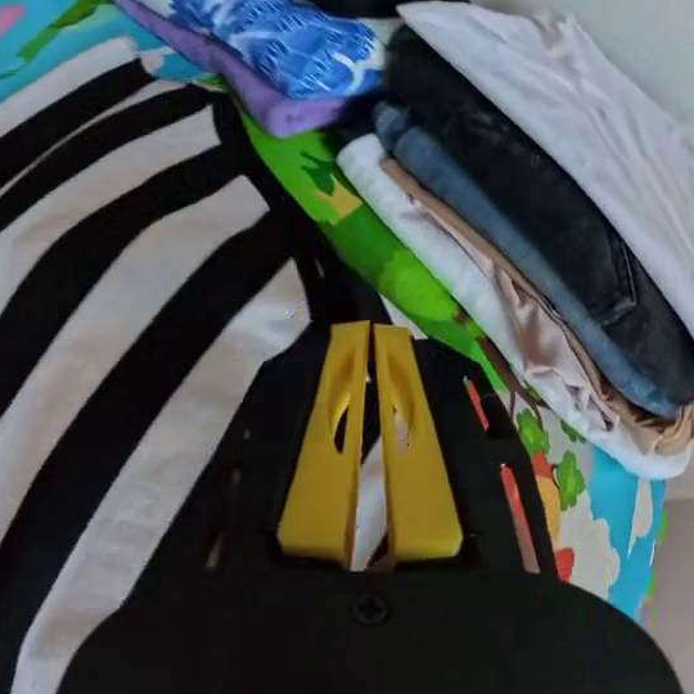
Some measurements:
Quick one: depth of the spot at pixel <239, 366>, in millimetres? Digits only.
235
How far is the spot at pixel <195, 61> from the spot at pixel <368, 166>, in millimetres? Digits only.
266
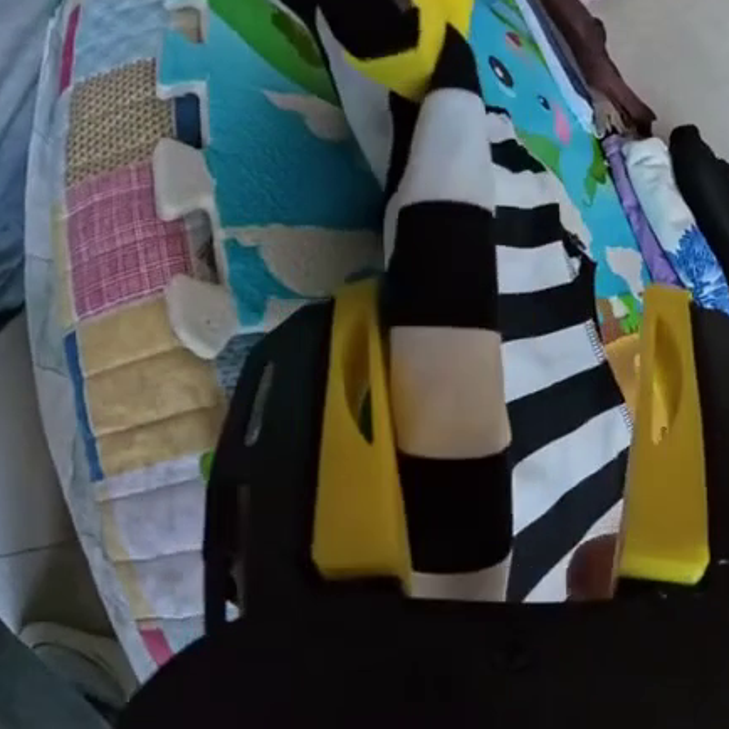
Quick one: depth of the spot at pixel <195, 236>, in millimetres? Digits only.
310
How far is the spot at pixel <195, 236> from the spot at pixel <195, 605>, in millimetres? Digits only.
233
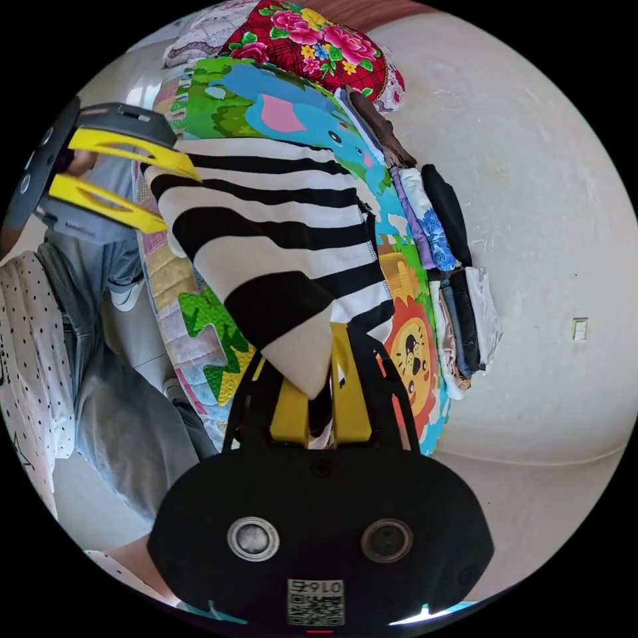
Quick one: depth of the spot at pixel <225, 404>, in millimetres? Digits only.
258
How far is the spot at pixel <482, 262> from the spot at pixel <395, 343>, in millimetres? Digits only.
954
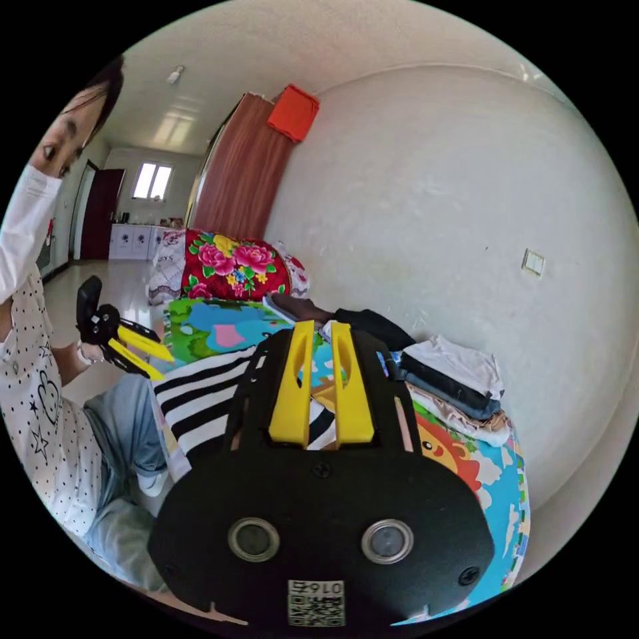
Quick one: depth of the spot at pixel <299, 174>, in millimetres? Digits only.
1906
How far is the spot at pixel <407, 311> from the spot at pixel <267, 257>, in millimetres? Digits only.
1249
